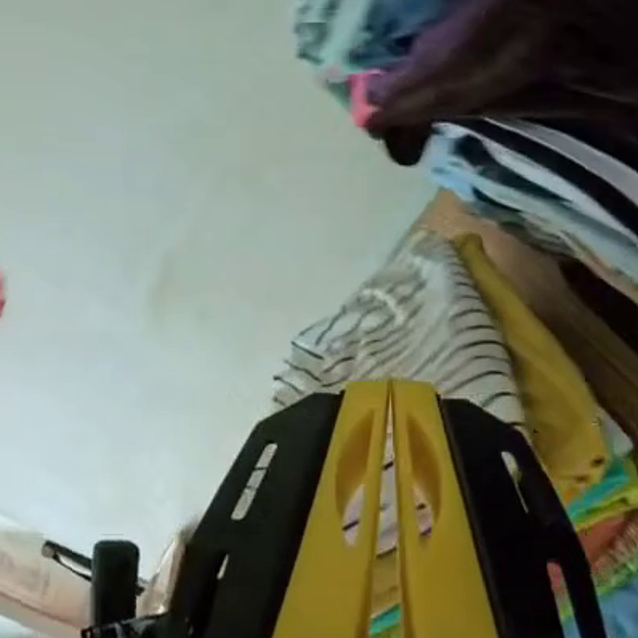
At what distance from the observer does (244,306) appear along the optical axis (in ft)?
4.73

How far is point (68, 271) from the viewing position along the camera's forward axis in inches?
53.74

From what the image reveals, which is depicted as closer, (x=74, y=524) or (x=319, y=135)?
(x=319, y=135)

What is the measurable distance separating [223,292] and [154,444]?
0.69 metres

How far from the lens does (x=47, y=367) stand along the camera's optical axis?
149.5 centimetres

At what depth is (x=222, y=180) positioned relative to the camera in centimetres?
128.5

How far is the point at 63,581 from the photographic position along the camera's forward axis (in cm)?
228.5

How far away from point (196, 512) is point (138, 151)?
141.0 centimetres

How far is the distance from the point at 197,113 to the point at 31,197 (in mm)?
584

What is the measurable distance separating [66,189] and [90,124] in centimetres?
20.8

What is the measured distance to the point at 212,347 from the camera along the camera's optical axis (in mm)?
1495

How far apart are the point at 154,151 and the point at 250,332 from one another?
0.63 m

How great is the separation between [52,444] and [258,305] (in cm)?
106.0

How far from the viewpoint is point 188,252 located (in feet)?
4.48

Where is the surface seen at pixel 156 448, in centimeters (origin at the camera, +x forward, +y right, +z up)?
(166.0, -64.5, -47.9)

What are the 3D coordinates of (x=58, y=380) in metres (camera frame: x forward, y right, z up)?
(1.518, -0.963, -0.192)

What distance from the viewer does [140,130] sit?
1217 mm

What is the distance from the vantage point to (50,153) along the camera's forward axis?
4.004ft

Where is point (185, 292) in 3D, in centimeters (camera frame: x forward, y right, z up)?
(141.5, -42.4, 9.0)
